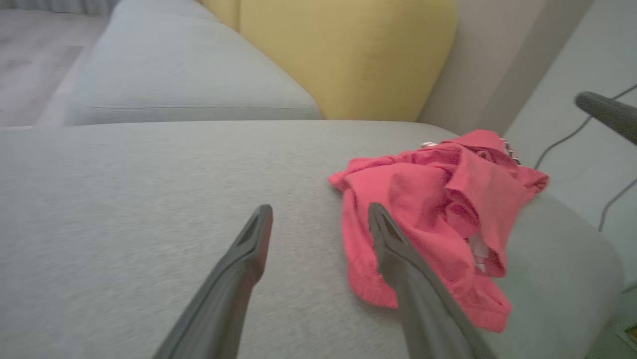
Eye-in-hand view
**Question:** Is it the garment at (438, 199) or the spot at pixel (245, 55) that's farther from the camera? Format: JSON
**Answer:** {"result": "spot at pixel (245, 55)"}

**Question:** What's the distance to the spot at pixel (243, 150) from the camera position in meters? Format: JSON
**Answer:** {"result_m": 0.325}

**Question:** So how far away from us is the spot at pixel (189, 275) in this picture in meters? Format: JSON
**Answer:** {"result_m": 0.182}

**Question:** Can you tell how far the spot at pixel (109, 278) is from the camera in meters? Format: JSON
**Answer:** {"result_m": 0.167}

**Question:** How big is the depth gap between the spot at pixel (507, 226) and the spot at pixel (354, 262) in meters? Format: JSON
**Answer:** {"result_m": 0.036}

